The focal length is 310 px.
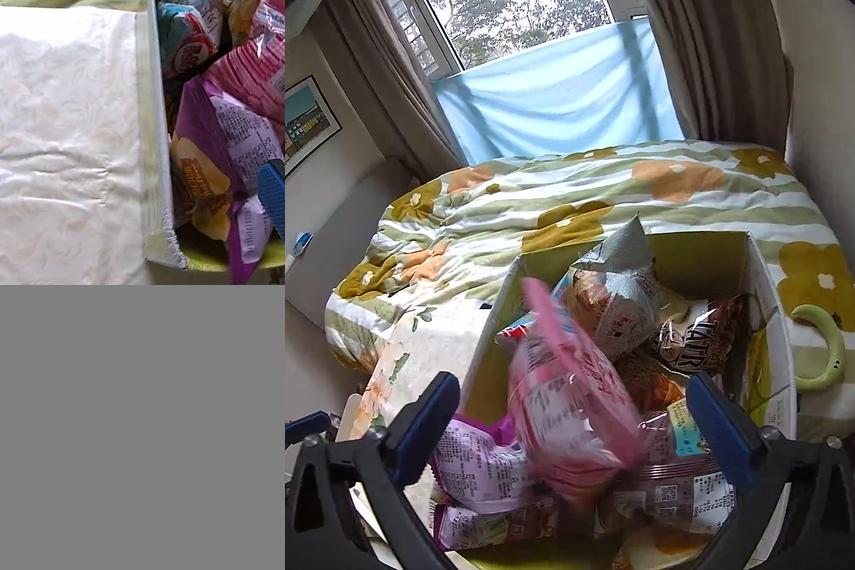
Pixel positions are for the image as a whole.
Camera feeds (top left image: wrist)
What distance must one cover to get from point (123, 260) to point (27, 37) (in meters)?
0.27

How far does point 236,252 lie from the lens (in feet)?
0.59

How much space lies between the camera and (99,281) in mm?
274

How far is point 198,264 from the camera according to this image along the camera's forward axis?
0.19 metres

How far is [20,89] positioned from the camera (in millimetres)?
313

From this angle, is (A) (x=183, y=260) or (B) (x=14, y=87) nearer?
(A) (x=183, y=260)

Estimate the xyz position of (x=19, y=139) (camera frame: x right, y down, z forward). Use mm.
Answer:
(-124, 0, 298)

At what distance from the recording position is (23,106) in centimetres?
30.9

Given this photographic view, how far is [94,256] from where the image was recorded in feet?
0.92

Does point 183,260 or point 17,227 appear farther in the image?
point 17,227

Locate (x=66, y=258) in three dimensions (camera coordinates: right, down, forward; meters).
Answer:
(-0.069, 0.113, 0.275)

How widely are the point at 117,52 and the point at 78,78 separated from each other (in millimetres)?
59

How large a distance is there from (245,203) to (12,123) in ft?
0.77

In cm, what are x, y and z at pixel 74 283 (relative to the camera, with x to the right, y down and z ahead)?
(-6.1, 13.7, 26.8)

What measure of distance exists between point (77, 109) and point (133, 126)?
61 mm

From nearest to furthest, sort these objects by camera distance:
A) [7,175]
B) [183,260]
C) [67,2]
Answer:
[183,260] < [7,175] < [67,2]

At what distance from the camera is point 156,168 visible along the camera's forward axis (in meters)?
0.21

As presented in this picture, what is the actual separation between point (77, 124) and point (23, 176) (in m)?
0.08

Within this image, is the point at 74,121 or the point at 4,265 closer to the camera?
the point at 4,265

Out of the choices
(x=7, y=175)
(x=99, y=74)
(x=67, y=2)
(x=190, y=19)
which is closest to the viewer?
(x=190, y=19)

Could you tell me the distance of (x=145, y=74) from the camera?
0.866 ft

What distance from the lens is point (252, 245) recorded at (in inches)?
6.96

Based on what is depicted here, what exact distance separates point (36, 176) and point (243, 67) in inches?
8.43
